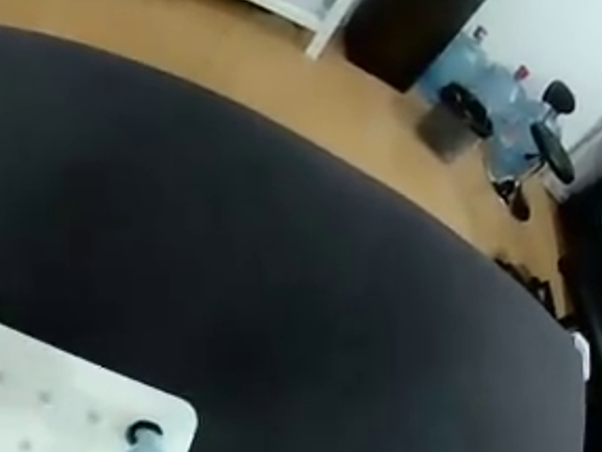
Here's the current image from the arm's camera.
**Say the depth of the point at x=201, y=417. (Unit: cm)**
16.8

**Need to know if the point at x=250, y=20 is further from the camera than the point at x=267, y=174. True or false?**
true

**What's the distance from my viewpoint to the point at x=102, y=370 in cm?**
15.1

